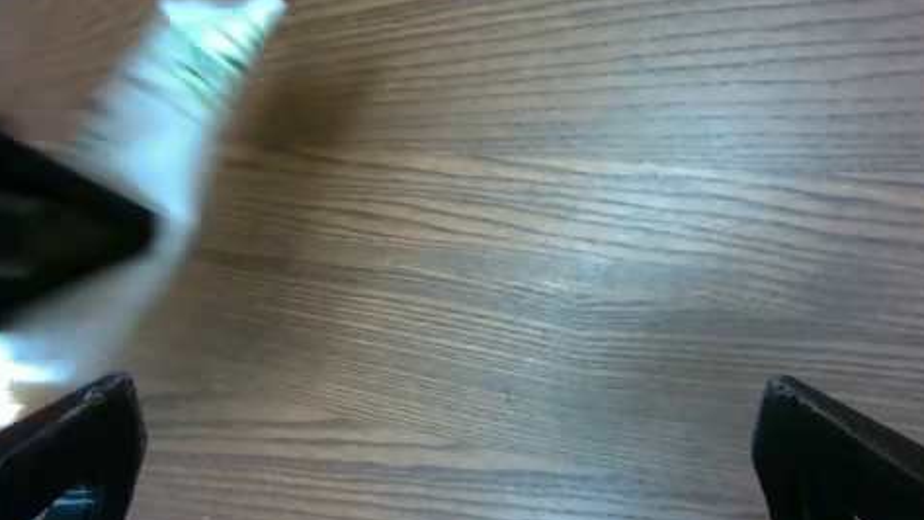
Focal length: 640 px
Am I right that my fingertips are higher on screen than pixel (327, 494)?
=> yes
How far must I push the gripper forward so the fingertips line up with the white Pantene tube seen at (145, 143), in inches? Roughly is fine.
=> 7
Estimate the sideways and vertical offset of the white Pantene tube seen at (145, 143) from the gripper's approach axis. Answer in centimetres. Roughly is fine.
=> left 13 / down 3
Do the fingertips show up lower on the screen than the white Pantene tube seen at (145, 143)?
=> yes
